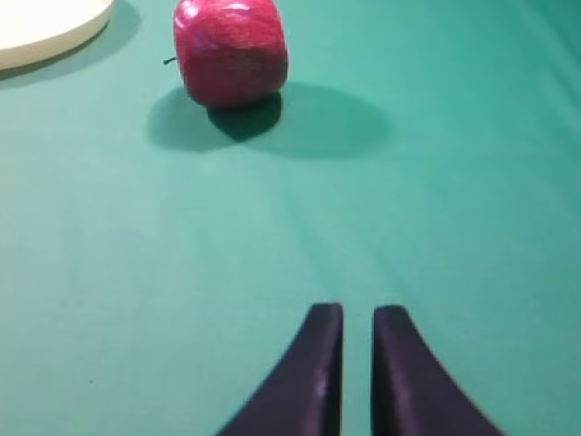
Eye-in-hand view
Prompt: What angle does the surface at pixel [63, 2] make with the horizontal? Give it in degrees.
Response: 3

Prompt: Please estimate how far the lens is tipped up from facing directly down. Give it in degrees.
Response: 48

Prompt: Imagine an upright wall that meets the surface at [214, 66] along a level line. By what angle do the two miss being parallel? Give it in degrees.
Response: 1

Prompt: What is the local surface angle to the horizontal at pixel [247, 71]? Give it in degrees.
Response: 85

